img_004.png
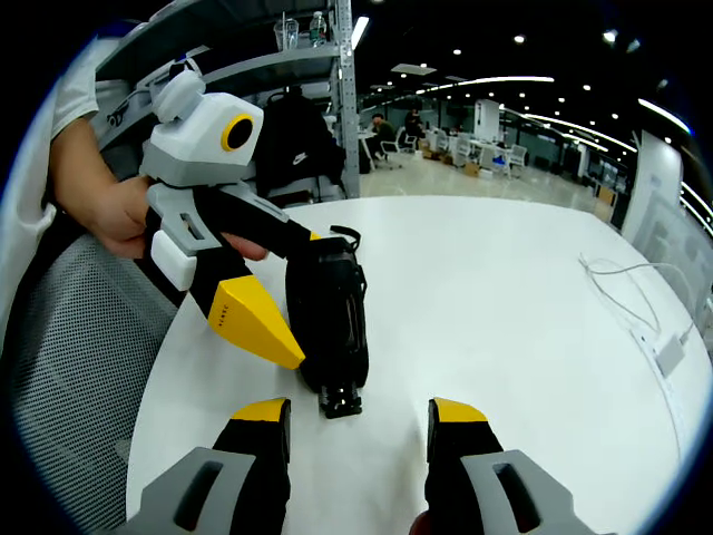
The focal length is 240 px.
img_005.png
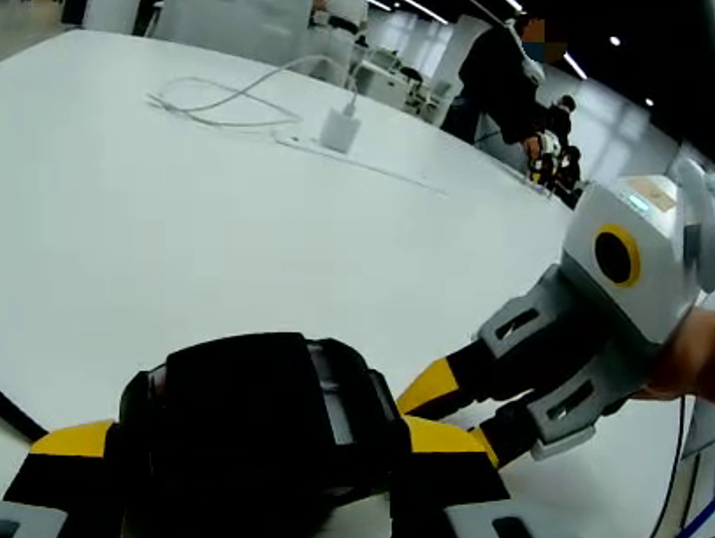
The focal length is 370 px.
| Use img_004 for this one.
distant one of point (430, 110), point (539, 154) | Point (430, 110) |
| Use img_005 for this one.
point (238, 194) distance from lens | 0.3 metres |
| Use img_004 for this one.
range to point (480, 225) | 0.4 metres |
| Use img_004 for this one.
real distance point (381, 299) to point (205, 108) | 0.2 metres |
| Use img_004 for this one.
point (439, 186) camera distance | 2.6 metres |
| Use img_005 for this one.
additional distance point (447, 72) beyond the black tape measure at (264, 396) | 5.3 metres |
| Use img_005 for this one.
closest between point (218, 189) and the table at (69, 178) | The table at (69, 178) |
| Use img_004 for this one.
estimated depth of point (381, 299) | 0.2 metres |
